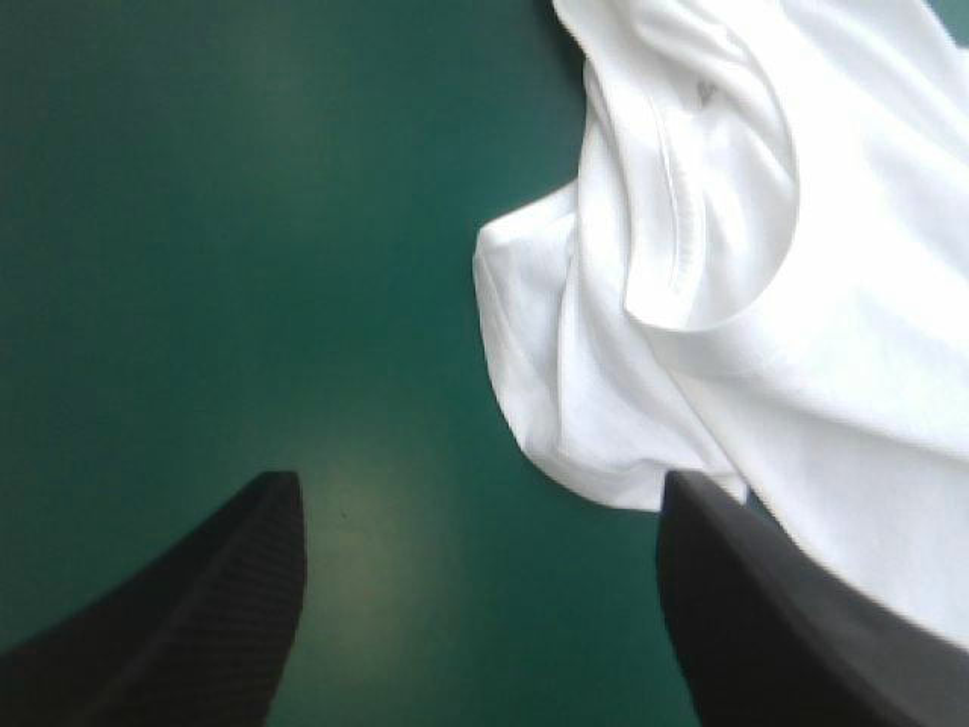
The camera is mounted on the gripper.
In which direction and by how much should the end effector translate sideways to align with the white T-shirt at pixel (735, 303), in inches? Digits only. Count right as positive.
4.0
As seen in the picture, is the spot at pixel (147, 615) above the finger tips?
no
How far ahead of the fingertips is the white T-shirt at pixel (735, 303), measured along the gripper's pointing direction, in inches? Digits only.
7.0
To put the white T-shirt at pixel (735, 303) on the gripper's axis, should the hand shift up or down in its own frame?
down
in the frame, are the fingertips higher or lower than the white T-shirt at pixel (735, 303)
lower
